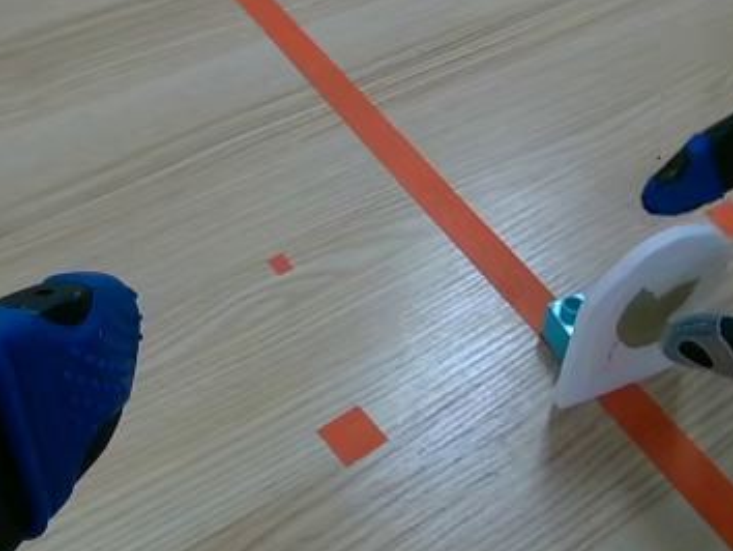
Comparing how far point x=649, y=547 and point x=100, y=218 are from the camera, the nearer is point x=649, y=547.
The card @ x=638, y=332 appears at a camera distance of 303 millimeters.
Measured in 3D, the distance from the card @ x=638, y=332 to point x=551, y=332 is 46 millimeters.
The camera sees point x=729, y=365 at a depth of 270 millimeters.
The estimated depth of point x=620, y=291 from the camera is 281 millimeters.
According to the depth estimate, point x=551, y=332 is 342 millimeters from the camera.
